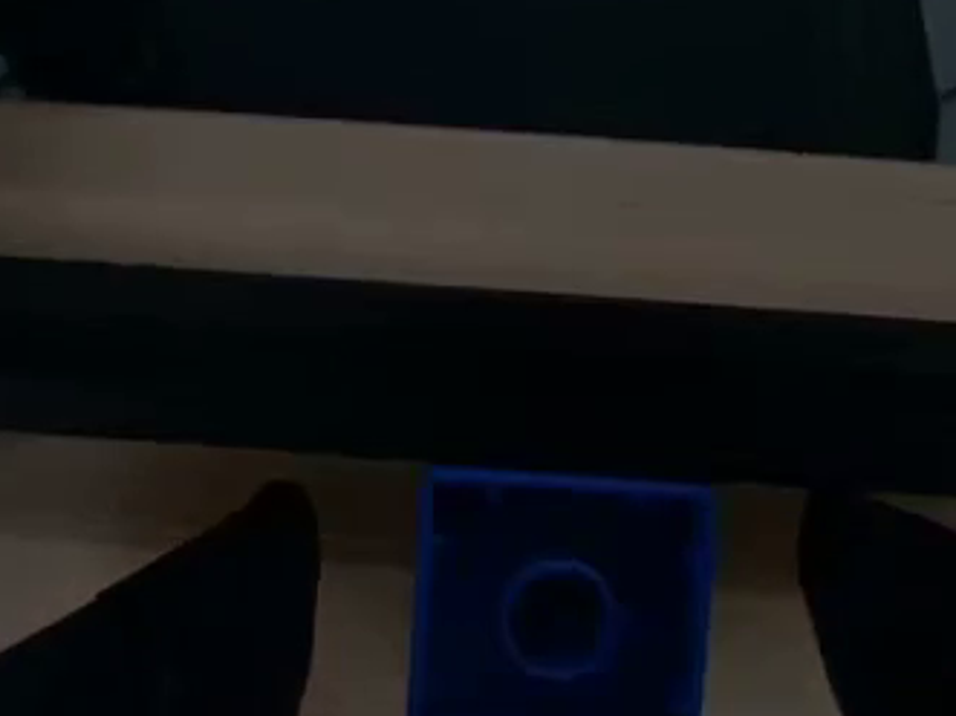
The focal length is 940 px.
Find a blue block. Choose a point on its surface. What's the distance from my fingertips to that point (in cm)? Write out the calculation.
Where the fingertips would meet: pixel (572, 533), depth ≈ 11.0 cm
Blue block: pixel (567, 561), depth ≈ 10.0 cm
Ahead = object depth - fingertip depth = 10.0 - 11.0 = -1.0 cm
Right of the fingertips ≈ -0.1 cm
Down from the fingertips ≈ 0.1 cm
Straight-line distance = sqrt(ahead^2 + right^2 + down^2) = sqrt((-1.0)^2 + (-0.1)^2 + 0.1^2) = 1.0 cm
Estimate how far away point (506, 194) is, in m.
0.123
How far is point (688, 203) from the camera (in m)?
0.122
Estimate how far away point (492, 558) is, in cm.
10.2
